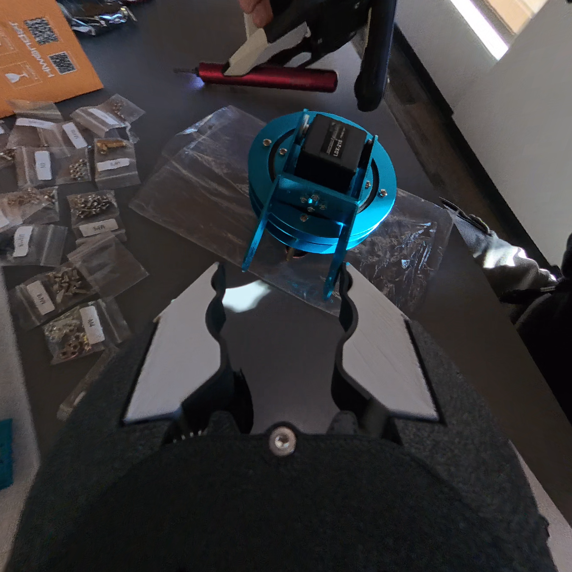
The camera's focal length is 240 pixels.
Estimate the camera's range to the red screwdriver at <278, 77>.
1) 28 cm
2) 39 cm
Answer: 1) 28 cm
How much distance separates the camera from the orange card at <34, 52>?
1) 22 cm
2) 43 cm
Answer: 1) 22 cm
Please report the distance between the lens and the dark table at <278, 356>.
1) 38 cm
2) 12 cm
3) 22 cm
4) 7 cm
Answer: 3) 22 cm
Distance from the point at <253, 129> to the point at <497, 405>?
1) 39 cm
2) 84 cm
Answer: 1) 39 cm
